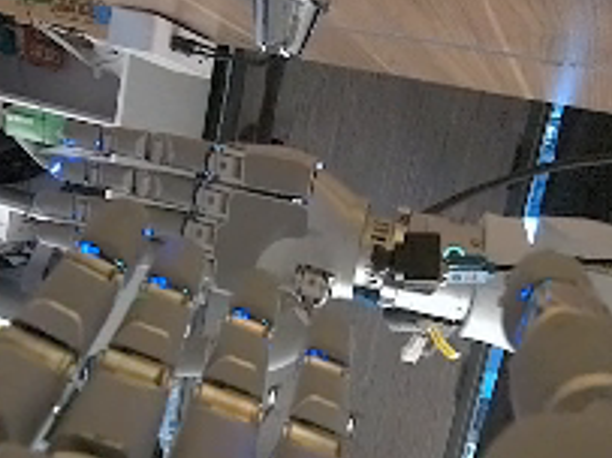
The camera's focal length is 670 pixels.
> please estimate depth for the surface at x=459, y=119
approx. 2.12 meters
> What's the depth to the surface at x=498, y=119?
approx. 2.07 meters
> Camera distance of the surface at x=22, y=176?
approx. 2.38 meters
> I want the one farther from the camera, the surface at x=31, y=85 or the surface at x=429, y=55.
the surface at x=31, y=85
> what depth is the surface at x=405, y=94 at
approx. 2.18 meters
> From the camera, how far is the surface at x=480, y=128?
approx. 2.10 meters
> Could you work out the distance between the surface at x=405, y=94 and the surface at x=459, y=119?
approx. 0.19 meters
> From the surface at x=498, y=119, how far is the surface at x=31, y=85?
approx. 1.47 meters
